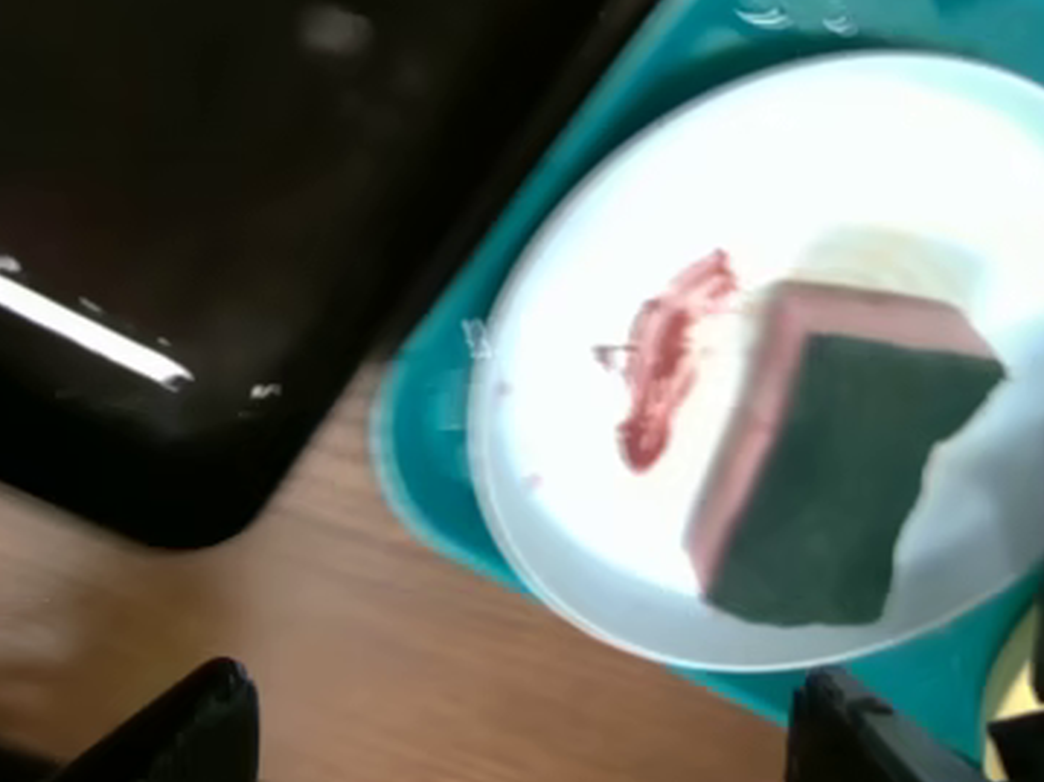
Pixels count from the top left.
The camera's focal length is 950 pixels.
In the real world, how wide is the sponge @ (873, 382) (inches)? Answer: Just about 2.1 inches.
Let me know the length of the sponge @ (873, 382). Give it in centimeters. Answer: Estimated 9.6 centimeters.
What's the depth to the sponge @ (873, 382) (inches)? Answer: 9.2 inches or so.
